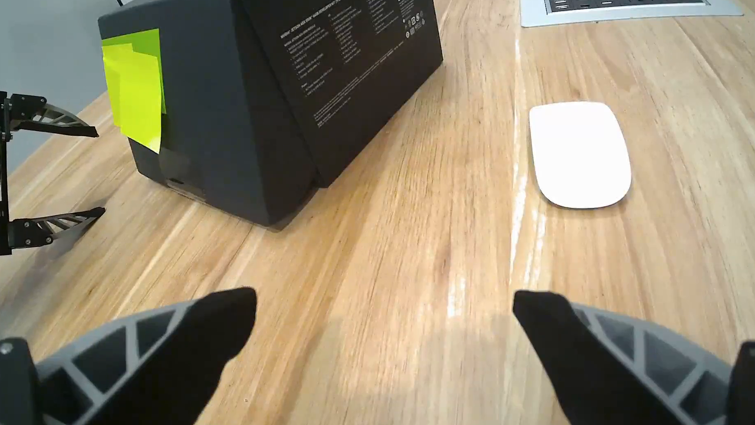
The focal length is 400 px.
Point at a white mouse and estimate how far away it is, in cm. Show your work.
Position in the image: (582, 164)
Opposite edges: (533, 160), (626, 149)
Size in pixels = √((626 − 533)² + (160 − 149)²) = 94 px
Actual size ≈ 6.0 cm
Depth = focal length × actual size ÷ size in pixels = 400 × 6.0 ÷ 94 = 25.5 cm
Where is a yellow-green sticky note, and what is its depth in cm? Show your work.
Position in the image: (131, 57)
Opposite edges: (129, 34), (143, 144)
Size in pixels = √((143 − 129)² + (144 − 34)²) = 111 px
Actual size ≈ 9.0 cm
Depth = focal length × actual size ÷ size in pixels = 400 × 9.0 ÷ 111 = 32.4 cm
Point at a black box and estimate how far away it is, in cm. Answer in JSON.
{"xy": [294, 48], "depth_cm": 25.4}
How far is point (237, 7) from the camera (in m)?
0.217
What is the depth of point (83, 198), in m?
0.413
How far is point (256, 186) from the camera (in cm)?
26.1
